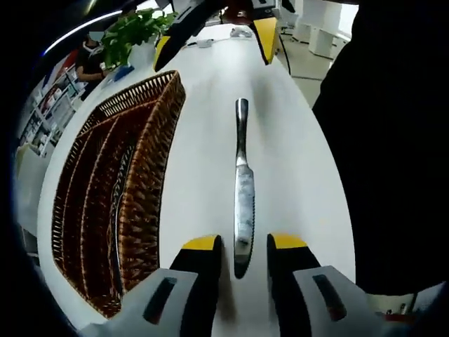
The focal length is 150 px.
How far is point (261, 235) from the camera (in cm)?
12.2
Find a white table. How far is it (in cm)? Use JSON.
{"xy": [200, 140], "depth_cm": 17.6}
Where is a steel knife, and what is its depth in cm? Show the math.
Position in the image: (243, 179)
Endpoints: (235, 188), (254, 189)
Apparent size = √((254 - 235)² + (189 - 188)²) = 19 px
Actual size ≈ 1.8 cm
Distance from the camera = focal length · actual size / apparent size = 150 · 1.8 / 19 = 14.2 cm
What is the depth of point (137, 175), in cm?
10.8
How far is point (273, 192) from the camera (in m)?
0.140
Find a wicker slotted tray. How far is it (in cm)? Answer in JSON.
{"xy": [151, 161], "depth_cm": 13.1}
